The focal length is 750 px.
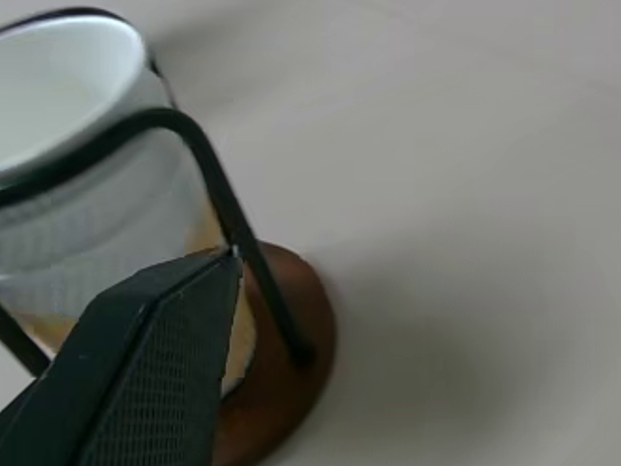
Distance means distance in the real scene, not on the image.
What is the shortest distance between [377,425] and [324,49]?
248 millimetres

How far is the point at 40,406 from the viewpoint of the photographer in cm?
7.0

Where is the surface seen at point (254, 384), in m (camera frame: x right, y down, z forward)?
(-0.019, 0.052, 0.270)

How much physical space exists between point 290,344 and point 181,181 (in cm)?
8.1

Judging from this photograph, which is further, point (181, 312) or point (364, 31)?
point (364, 31)

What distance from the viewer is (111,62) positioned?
0.709 ft

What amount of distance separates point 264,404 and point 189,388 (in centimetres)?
18.3

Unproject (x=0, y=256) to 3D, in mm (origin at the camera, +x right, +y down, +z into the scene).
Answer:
(-77, 5, 199)

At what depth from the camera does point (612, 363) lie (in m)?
0.230

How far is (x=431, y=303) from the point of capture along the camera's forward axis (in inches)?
10.87

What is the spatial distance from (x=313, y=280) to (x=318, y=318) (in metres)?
0.019

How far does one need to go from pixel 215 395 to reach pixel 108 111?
0.358 ft

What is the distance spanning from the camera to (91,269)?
0.212 metres

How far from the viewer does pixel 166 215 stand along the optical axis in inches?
8.35

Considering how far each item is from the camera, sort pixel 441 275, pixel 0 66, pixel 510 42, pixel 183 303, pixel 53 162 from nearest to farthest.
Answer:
pixel 183 303
pixel 53 162
pixel 0 66
pixel 441 275
pixel 510 42

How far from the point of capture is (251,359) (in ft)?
0.896

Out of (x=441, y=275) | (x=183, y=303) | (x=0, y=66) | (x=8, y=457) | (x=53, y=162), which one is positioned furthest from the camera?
(x=441, y=275)

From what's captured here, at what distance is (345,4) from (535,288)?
0.263 meters

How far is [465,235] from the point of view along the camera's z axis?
0.294 meters

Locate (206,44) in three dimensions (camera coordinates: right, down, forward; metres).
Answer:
(-0.066, -0.122, 0.476)

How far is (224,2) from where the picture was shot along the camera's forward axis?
0.508 metres

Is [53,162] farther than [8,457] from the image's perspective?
Yes

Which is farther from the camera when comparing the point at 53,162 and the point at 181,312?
the point at 53,162
